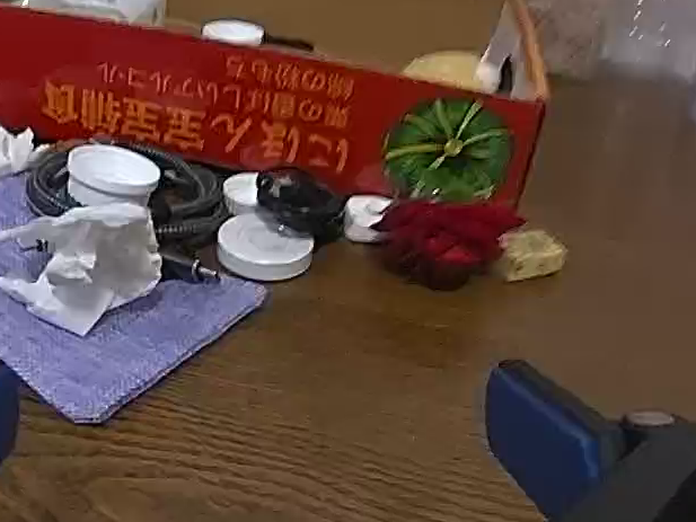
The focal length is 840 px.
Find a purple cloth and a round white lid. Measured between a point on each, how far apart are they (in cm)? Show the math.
Purple cloth: at (144, 337), depth ~ 28.8 cm
Round white lid: at (252, 246), depth ~ 34.0 cm
Offset in the image plane ~ 4.6 cm
Depth offset = 34.0 - 28.8 = 5.2 cm
Distance = sqrt(offset in the image plane**2 + depth offset**2) = sqrt(4.6**2 + 5.2**2) = 6.9 cm
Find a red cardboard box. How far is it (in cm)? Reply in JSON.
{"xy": [333, 108], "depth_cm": 37.3}
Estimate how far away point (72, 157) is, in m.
0.364
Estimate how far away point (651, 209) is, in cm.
42.6
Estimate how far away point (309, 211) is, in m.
0.351
